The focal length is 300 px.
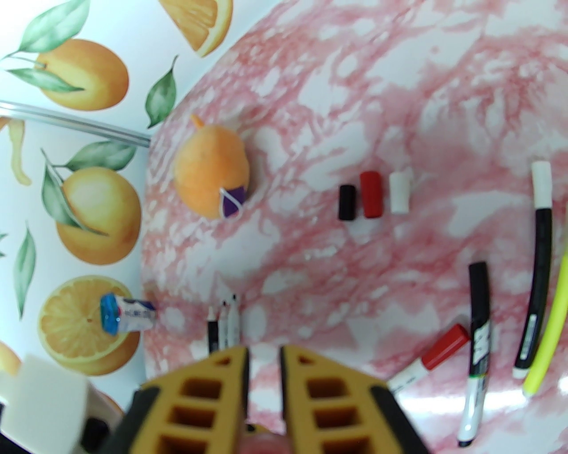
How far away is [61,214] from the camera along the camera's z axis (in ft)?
2.11

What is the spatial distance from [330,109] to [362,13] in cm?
13.4

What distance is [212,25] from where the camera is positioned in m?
0.48

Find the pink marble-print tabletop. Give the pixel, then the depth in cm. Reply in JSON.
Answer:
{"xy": [399, 88], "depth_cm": 23.1}

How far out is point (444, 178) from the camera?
194mm

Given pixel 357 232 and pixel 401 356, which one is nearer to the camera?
pixel 401 356

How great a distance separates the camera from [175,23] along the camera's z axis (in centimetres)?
45.9

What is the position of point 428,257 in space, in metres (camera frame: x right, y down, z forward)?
(0.121, 0.033, 0.196)

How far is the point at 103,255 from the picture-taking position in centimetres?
70.1

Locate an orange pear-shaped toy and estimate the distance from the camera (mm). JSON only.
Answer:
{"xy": [208, 173], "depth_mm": 312}

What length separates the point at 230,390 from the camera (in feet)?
0.20

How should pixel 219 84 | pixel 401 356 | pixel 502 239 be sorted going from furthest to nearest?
pixel 219 84 → pixel 401 356 → pixel 502 239

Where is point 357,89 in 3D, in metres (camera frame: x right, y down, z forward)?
(0.091, -0.125, 0.268)

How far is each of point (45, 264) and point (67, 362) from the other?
0.862 feet

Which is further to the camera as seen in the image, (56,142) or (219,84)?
(56,142)

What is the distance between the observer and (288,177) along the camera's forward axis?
1.073 ft

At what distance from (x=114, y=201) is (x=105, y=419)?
0.78 m

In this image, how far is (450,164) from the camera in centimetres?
19.0

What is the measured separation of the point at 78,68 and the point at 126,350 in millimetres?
727
